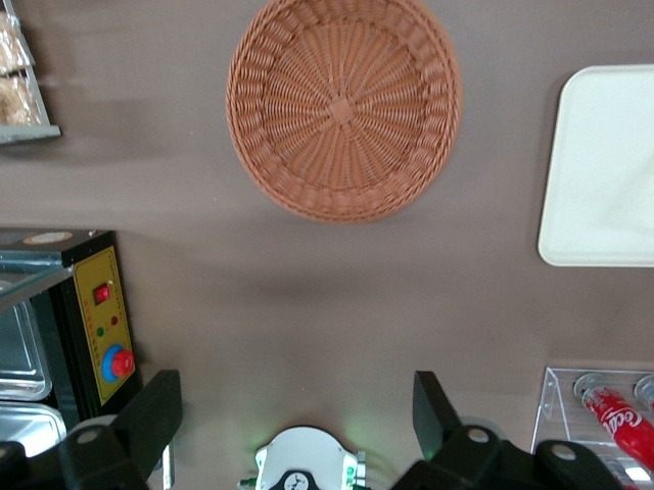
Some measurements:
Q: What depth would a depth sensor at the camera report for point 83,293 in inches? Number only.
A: 21.6
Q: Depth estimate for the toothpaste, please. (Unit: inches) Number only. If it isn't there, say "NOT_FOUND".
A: NOT_FOUND
